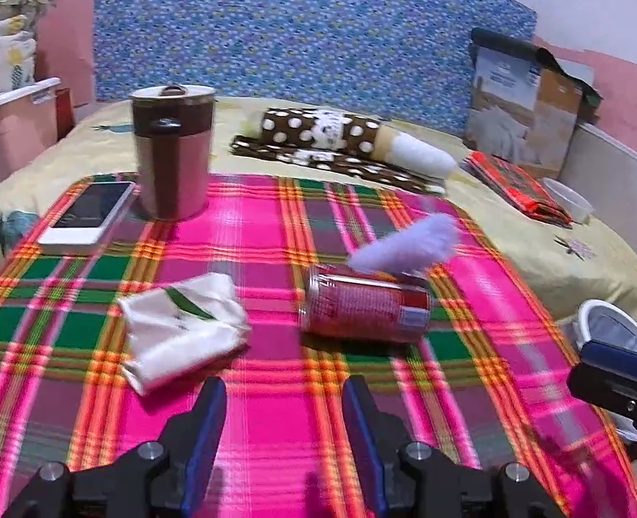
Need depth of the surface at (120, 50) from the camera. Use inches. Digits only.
40.6
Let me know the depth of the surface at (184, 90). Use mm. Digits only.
298
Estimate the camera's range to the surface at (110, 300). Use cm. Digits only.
22.9
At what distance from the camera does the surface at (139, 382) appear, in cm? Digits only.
15.5
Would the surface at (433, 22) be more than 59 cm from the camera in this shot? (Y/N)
Y
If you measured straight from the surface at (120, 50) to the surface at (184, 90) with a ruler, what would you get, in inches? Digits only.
46.9
